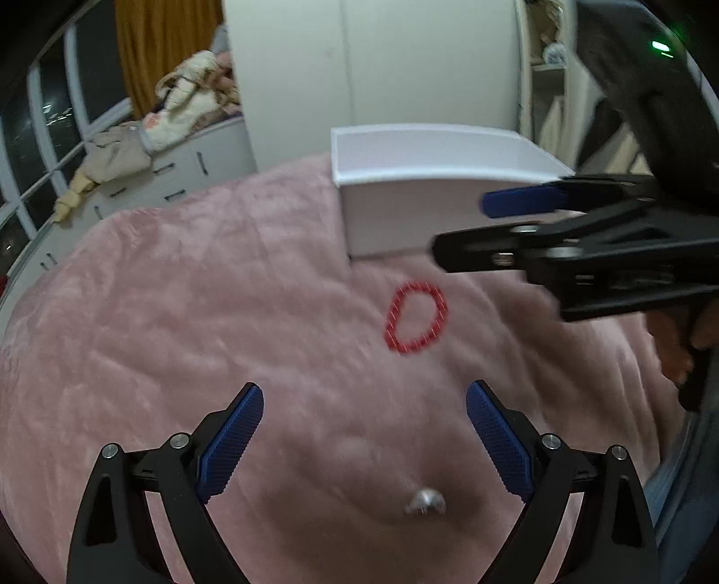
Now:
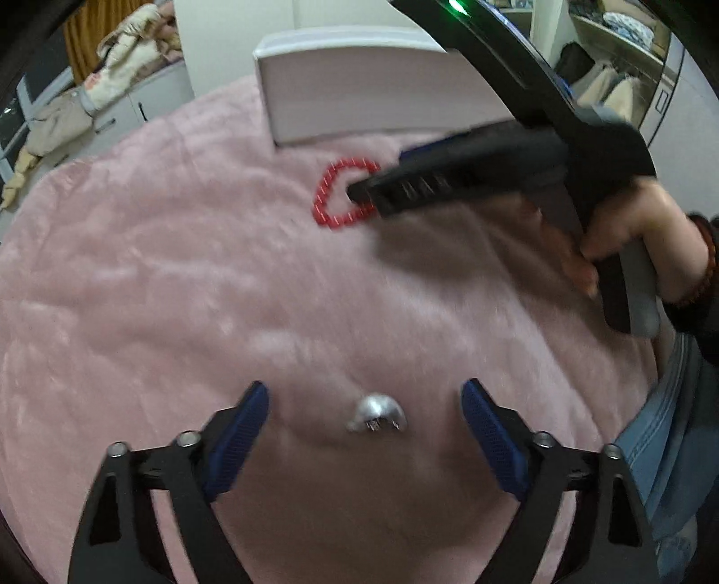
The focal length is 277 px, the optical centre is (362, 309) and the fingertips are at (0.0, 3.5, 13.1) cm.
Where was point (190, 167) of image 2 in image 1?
[268, 265]
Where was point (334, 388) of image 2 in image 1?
[397, 483]
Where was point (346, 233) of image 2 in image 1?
[413, 359]
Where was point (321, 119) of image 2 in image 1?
[392, 238]
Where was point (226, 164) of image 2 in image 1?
[304, 270]
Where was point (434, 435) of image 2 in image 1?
[470, 520]
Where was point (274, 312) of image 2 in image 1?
[354, 423]
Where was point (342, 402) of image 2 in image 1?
[402, 494]
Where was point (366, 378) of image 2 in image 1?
[422, 477]
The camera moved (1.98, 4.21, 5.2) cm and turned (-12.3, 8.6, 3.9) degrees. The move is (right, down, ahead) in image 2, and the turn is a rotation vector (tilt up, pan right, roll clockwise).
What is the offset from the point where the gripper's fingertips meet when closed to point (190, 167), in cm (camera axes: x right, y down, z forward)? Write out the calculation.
In image 1: (268, 265)
Lens distortion: too large to triangulate
Depth by eye: about 21.2 cm
Right of the camera: about -17.4 cm
Down from the camera: about -14.4 cm
Offset = (right, down, depth) - fingertips = (-17.4, -14.4, 21.2) - (0.0, 3.5, 13.1) = (-17.4, -17.9, 8.1) cm
If I closed now, would that point be between the fingertips? no
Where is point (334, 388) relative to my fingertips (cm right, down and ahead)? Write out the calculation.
In image 1: (397, 483)
Lens distortion: too large to triangulate
Depth by eye: about 13.6 cm
Right of the camera = (x - centre x) * depth / focal length = (334 - 362) * 13.6 / 277 = -1.4 cm
Down from the camera = (y - centre y) * depth / focal length = (388 - 309) * 13.6 / 277 = 3.9 cm
Offset = (right, down, depth) - fingertips = (-1.4, 3.9, 13.6) - (0.0, 3.5, 13.1) = (-1.4, 0.4, 0.5) cm
If I closed now, would that point be between the fingertips? yes
